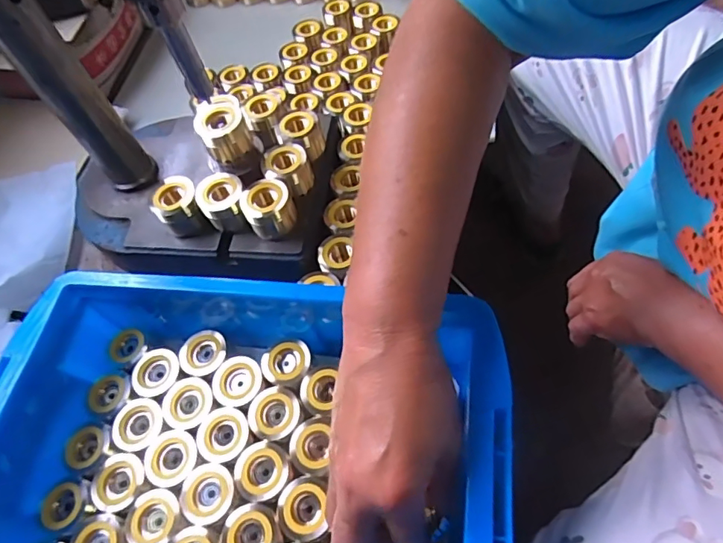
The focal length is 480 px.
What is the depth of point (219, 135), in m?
0.396
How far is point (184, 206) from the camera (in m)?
0.407
